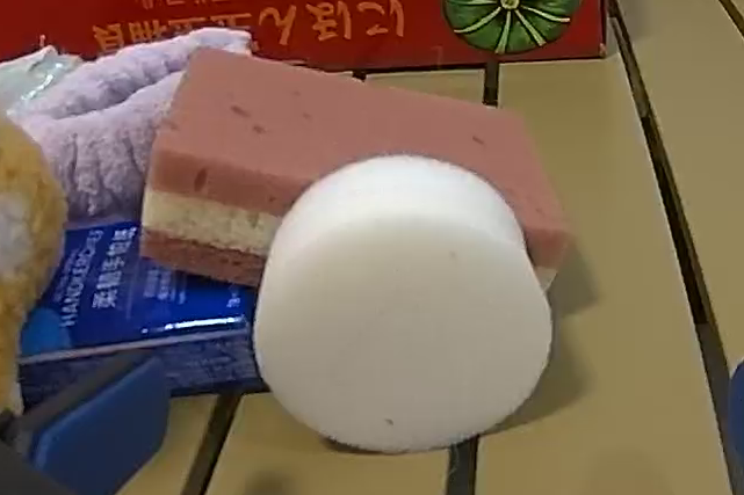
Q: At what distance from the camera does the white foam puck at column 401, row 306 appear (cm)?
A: Somewhere near 16.8 centimetres.
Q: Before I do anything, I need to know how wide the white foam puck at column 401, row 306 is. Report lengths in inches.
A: Close to 2.3 inches.
